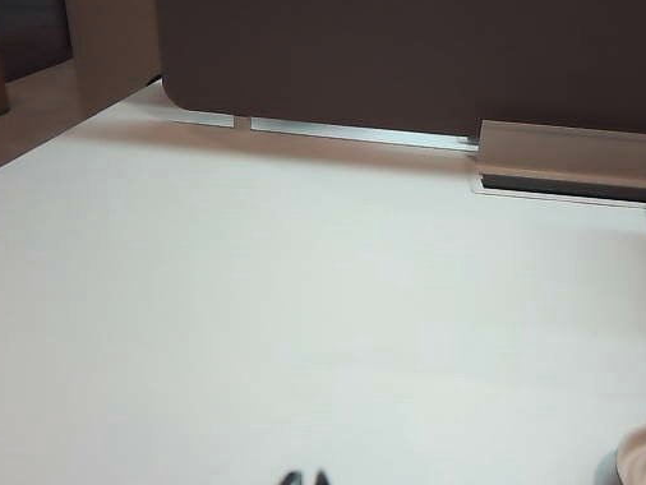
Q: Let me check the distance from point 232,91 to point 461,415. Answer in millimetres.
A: They're about 586 mm apart.
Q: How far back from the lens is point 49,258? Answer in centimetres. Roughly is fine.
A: The camera is 48 cm from point 49,258.
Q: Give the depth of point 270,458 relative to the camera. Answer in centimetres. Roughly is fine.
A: 30 cm.
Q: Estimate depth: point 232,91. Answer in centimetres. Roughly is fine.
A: That's 79 cm.
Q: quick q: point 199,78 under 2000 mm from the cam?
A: Yes.
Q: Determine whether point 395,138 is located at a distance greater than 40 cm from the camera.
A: Yes.
